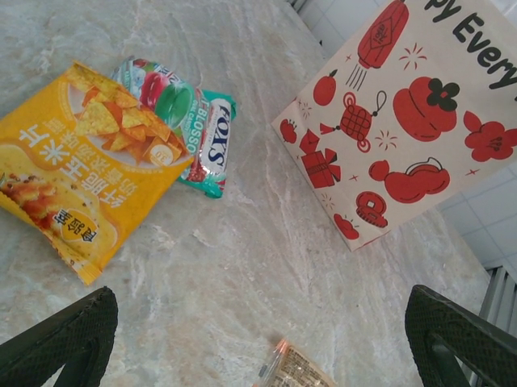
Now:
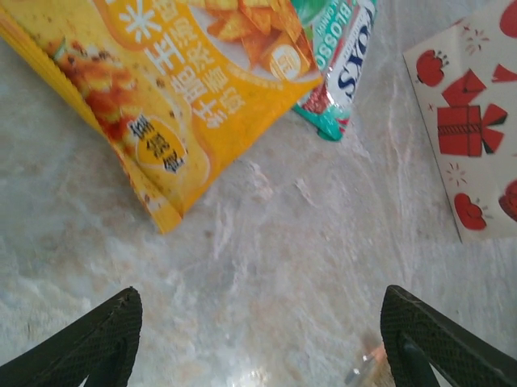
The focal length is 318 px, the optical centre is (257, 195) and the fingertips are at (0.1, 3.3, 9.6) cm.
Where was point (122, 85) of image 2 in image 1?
[46, 193]
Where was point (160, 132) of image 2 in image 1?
[76, 217]
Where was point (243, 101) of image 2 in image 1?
[136, 185]
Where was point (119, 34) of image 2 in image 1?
[40, 163]
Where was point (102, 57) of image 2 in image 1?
[31, 179]
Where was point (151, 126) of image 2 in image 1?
[69, 215]
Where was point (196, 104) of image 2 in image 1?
[102, 194]
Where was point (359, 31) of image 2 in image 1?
[217, 122]
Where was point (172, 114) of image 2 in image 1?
[84, 204]
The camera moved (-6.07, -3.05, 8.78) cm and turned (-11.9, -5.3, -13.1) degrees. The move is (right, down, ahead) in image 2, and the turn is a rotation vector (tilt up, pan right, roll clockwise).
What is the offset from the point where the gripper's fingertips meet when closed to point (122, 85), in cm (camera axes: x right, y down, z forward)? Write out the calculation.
In image 1: (46, 193)
Lens distortion: small
Corrected for the turn = (46, 193) rotated by (11.9, 5.3, 13.1) degrees = (92, 84)
Disparity in x = 92 − 122 = -30 px
Pixels from centre = 92 − 257 = -165 px
Depth = (focal length × move right − pixels from centre × move ahead) ÷ disparity = (318 × (-6.07) − (-165) × 8.78) ÷ (-30) = (-1930.26 − (-1448.7)) ÷ (-30) = -481.56 ÷ (-30) = 16.1 cm
Right of the camera = (x − centre x) × depth ÷ focal length = (122 − 257) × 16.1 ÷ 318 = -6.8 cm
Down from the camera = (y − centre y) × depth ÷ focal length = (85 − 195) × 16.1 ÷ 318 = -5.6 cm
Offset = (right, down, depth) − fingertips = (-6.8, -5.6, 16.1) − (0.1, 3.3, 9.6) = (-6.9, -8.9, 6.5) cm
If I closed now, would that point be between the fingertips? no
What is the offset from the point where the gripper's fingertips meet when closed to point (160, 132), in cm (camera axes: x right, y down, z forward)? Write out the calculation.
In image 1: (76, 217)
Lens distortion: small
Corrected for the turn = (76, 217) rotated by (11.9, 5.3, 13.1) degrees = (117, 114)
Disparity in x = 117 − 160 = -43 px
Pixels from centre = 117 − 257 = -140 px
Depth = (focal length × move right − pixels from centre × move ahead) ÷ disparity = (318 × (-6.07) − (-140) × 8.78) ÷ (-43) = (-1930.26 − (-1229.2)) ÷ (-43) = -701.06 ÷ (-43) = 16.3 cm
Right of the camera = (x − centre x) × depth ÷ focal length = (160 − 257) × 16.3 ÷ 318 = -5.0 cm
Down from the camera = (y − centre y) × depth ÷ focal length = (132 − 195) × 16.3 ÷ 318 = -3.2 cm
Offset = (right, down, depth) − fingertips = (-5.0, -3.2, 16.3) − (0.1, 3.3, 9.6) = (-5.1, -6.5, 6.7) cm
If I closed now, would that point be between the fingertips? no
